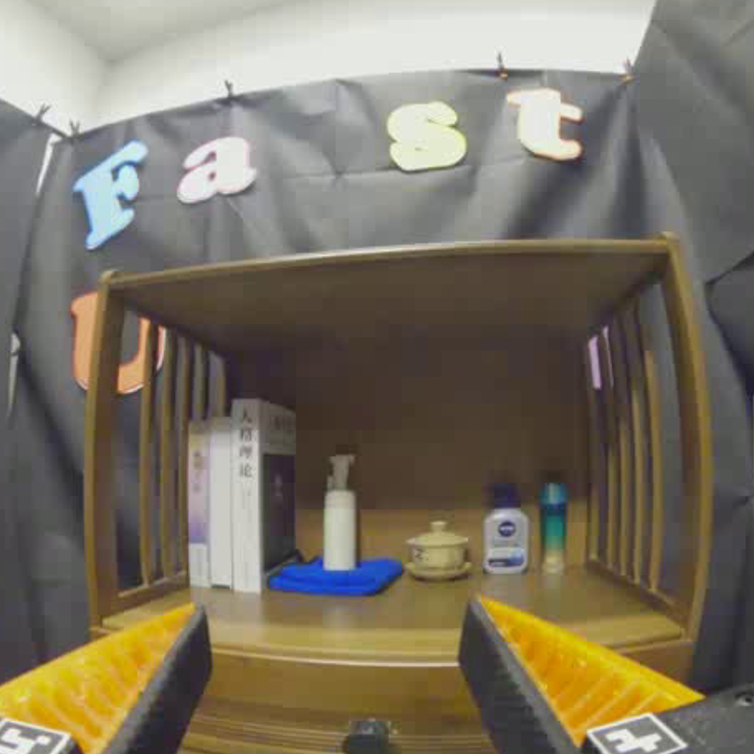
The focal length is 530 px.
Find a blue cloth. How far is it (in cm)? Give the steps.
Pixel: (296, 577)
Endpoints: (271, 578), (399, 575)
Size in pixels = sqrt((399 - 271)**2 + (578 - 575)**2) = 128 px
Physical size ~ 15.5 cm
Distance = focal length * physical size / size in pixels = 530 * 15.5 / 128 = 64.2 cm
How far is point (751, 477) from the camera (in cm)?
87.2
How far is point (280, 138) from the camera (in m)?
1.32
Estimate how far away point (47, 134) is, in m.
1.26
